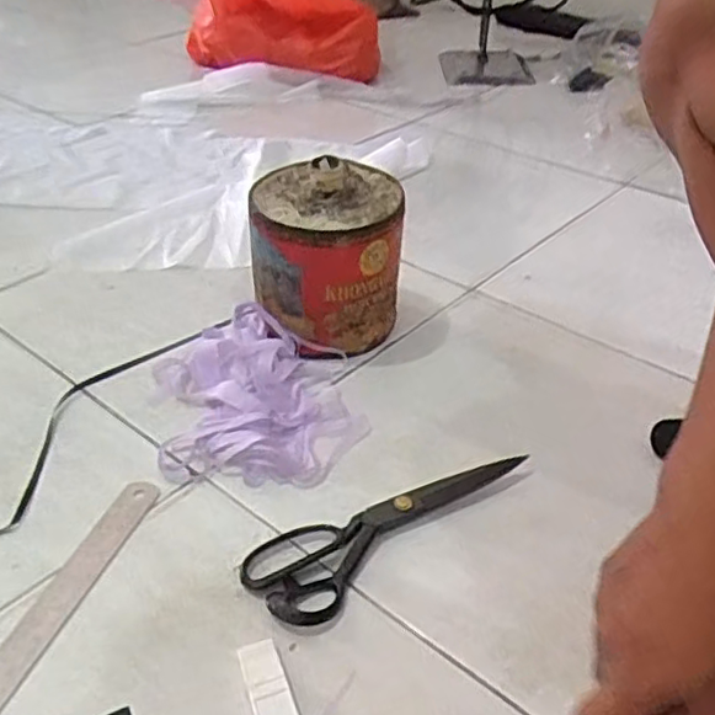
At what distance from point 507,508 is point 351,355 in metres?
0.237

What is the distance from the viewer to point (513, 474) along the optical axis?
63.5 centimetres

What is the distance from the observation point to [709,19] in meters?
0.457

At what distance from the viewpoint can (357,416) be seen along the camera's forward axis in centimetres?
69.0

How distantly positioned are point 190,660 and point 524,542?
0.853 ft

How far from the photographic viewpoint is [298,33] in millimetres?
1480

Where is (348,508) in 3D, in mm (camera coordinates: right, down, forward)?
(-7, 119, 596)

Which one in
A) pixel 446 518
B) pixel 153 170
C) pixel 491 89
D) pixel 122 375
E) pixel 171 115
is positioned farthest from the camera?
pixel 491 89

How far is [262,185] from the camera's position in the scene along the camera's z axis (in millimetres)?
724

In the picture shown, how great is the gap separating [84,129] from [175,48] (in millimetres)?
473

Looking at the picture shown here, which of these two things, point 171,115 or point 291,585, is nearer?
point 291,585

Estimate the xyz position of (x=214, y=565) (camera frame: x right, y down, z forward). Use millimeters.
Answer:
(-105, 153, 559)

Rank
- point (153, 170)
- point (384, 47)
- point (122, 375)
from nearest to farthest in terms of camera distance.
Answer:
point (122, 375)
point (153, 170)
point (384, 47)

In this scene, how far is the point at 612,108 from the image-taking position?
4.096 feet

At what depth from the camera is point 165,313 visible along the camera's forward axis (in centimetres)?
82.0

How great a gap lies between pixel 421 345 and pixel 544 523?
0.252 metres

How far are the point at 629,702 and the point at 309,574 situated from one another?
0.822 ft

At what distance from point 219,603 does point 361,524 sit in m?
0.117

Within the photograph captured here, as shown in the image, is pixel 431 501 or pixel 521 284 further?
pixel 521 284

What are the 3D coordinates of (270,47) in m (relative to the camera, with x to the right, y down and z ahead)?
(-0.166, -0.588, 1.446)

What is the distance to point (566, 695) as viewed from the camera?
481mm

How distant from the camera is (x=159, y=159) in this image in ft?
3.971

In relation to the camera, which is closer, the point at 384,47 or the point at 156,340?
the point at 156,340
